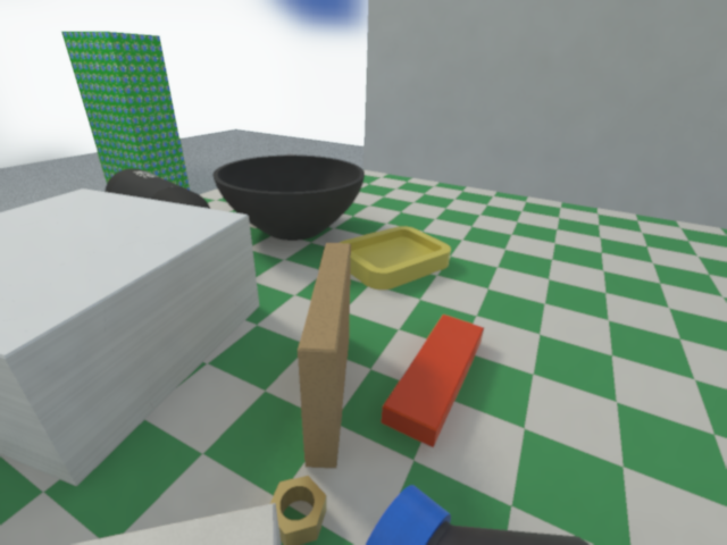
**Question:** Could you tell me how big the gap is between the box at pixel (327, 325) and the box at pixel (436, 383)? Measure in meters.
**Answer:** 0.020

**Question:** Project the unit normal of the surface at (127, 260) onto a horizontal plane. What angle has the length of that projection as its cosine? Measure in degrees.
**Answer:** 90

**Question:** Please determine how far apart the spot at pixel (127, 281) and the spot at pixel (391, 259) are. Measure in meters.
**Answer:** 0.206

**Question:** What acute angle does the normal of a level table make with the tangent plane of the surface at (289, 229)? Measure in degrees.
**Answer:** 43

